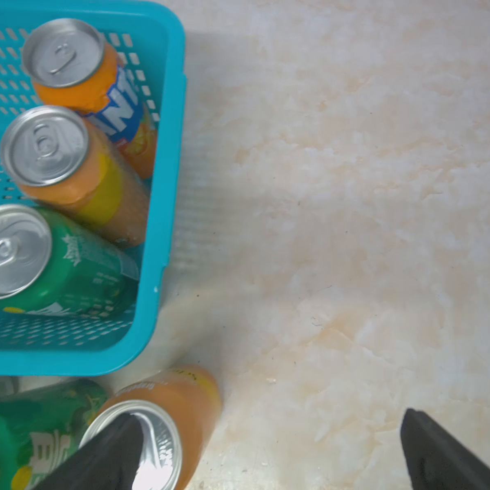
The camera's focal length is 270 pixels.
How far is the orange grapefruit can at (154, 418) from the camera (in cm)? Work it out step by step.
Physical size ~ 5.9 cm
Edge pixels: (116, 393), (202, 451)
Apparent size = sqrt((202 - 116)**2 + (451 - 393)**2) = 104 px
Distance = focal length * physical size / apparent size = 270 * 5.9 / 104 = 15.3 cm
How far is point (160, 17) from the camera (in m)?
0.21
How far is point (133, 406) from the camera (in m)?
0.15
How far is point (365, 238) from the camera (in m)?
0.29
